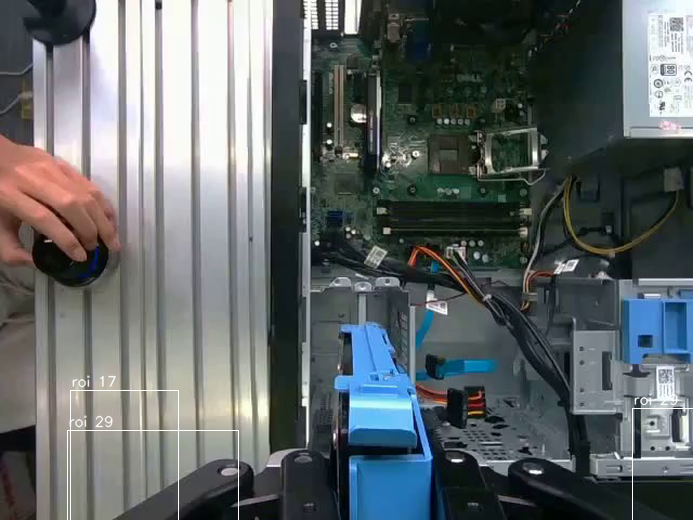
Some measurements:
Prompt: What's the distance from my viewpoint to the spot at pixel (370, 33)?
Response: Around 17.6 in.

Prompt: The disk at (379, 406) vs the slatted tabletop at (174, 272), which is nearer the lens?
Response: The disk.

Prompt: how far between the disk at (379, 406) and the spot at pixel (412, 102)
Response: Around 15.9 in.

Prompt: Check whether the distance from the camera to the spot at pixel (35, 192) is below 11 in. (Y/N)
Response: N.

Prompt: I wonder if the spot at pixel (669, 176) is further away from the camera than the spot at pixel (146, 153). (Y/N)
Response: N.

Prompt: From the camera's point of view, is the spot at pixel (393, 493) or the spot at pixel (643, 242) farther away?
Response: The spot at pixel (643, 242).

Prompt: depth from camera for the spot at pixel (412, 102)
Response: Around 18.0 in.

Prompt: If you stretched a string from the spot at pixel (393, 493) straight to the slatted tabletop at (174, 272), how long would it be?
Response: Around 16.3 in.

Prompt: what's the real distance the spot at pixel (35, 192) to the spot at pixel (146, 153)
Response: Around 4.7 in.

